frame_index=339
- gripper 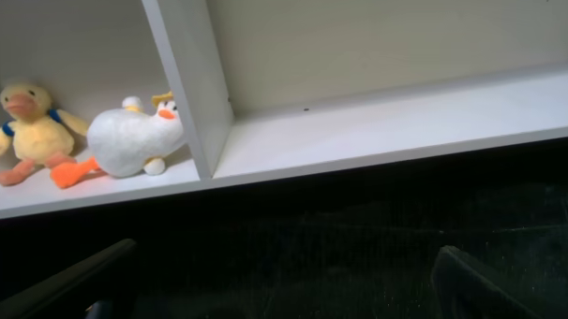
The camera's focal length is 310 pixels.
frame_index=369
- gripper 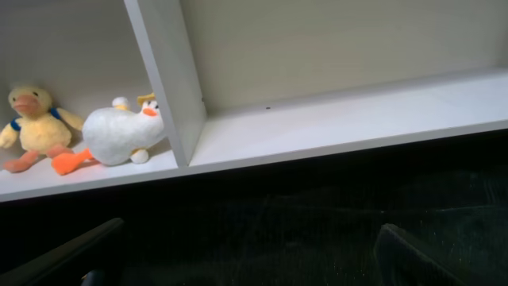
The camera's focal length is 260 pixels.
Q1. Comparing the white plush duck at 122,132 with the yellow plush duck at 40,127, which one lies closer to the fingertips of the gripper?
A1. the white plush duck

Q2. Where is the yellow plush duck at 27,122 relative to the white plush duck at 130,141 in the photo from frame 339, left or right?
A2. left

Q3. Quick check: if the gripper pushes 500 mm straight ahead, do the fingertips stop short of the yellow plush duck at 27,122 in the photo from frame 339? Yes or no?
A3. no

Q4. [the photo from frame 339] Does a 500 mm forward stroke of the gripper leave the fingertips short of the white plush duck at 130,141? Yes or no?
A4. no

